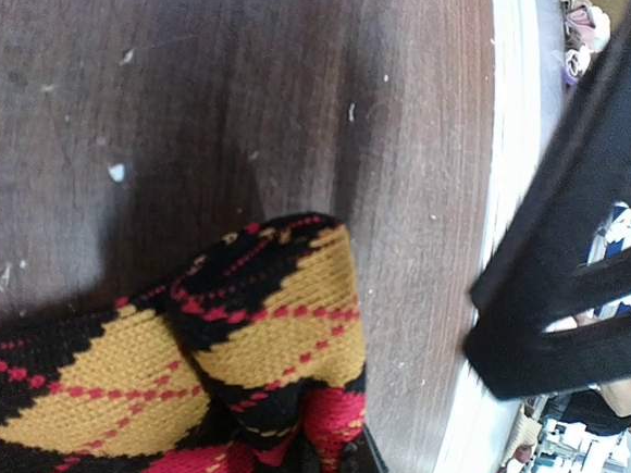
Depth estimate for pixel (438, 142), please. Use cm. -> I'd estimate 14.7 cm.
